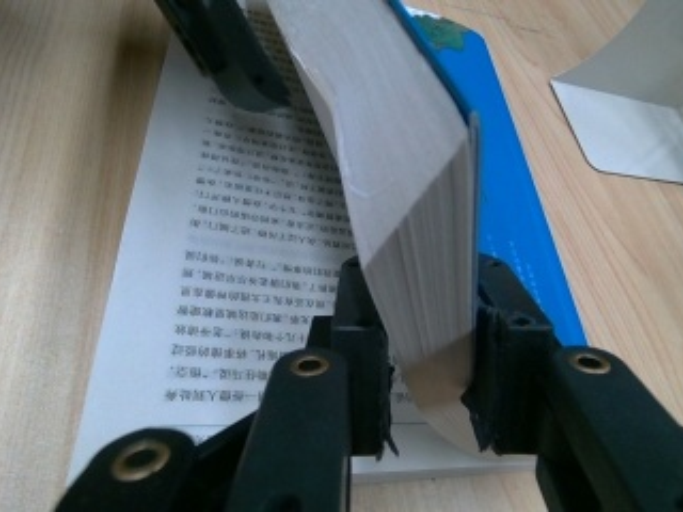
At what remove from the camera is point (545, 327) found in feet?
0.247

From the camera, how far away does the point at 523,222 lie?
194 millimetres

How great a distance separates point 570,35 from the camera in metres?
0.377

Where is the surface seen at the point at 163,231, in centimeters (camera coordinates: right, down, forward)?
(-6.6, -0.9, 17.8)

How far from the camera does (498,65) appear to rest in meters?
0.317

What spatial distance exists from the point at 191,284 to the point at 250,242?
0.028 meters

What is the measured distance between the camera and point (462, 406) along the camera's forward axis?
0.093 meters

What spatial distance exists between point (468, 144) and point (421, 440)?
0.368ft

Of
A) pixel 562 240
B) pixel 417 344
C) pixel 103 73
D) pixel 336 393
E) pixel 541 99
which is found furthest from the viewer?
pixel 541 99

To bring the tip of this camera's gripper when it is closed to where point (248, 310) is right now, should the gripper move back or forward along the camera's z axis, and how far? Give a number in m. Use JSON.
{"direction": "forward", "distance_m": 0.059}

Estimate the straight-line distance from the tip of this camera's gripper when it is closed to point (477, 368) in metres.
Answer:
0.029

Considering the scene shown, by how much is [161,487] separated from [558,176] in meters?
0.275

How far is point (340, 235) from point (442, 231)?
4.81 inches

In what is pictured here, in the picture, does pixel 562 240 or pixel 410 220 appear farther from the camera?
pixel 562 240

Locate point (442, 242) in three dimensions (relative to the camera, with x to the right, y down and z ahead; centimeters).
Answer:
(1.7, -0.2, 7.7)

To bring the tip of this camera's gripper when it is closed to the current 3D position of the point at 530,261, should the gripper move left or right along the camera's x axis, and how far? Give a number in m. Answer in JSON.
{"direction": "right", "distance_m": 0.058}

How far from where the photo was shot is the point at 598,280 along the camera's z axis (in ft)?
0.767

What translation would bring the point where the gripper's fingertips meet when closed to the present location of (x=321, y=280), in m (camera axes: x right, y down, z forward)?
(-0.026, 0.003, 0.073)

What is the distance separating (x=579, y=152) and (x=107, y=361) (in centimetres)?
28.5

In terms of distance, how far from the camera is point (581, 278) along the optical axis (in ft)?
0.760

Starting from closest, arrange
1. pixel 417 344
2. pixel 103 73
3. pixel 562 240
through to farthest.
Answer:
pixel 417 344, pixel 103 73, pixel 562 240

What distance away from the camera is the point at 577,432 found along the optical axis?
0.199ft

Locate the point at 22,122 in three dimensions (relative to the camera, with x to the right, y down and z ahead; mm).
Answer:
(-124, -52, 192)

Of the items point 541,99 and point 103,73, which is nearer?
point 103,73

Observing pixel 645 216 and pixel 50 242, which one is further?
pixel 645 216

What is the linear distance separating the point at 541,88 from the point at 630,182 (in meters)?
0.090

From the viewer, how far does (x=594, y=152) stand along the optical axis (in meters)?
0.292
